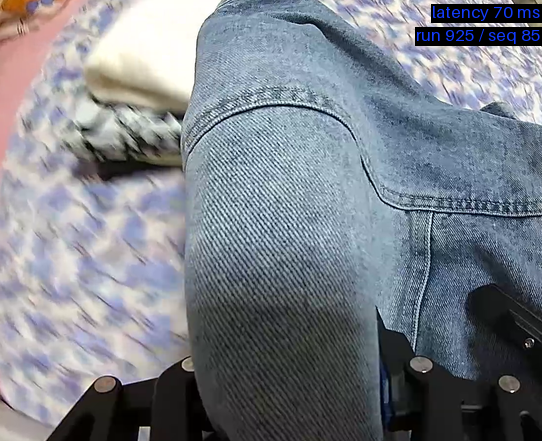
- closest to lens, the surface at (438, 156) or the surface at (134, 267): surface at (438, 156)
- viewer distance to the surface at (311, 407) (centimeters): 5.8
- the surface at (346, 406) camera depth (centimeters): 5.9
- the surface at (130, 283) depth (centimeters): 39.0
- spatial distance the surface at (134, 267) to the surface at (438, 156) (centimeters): 39.3
